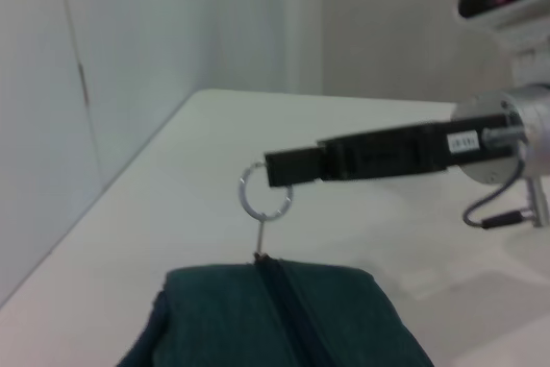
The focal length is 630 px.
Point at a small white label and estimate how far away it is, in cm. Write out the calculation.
Position in the image: (463, 142)
Edges: (448, 145), (478, 139)
Apparent size = √((478 - 448)² + (145 - 139)²) = 31 px
Actual size ≈ 1.8 cm
Distance = focal length × actual size / apparent size = 630 × 1.8 / 31 = 36.6 cm
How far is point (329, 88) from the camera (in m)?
1.516
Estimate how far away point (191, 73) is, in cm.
81.0
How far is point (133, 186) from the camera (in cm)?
64.8
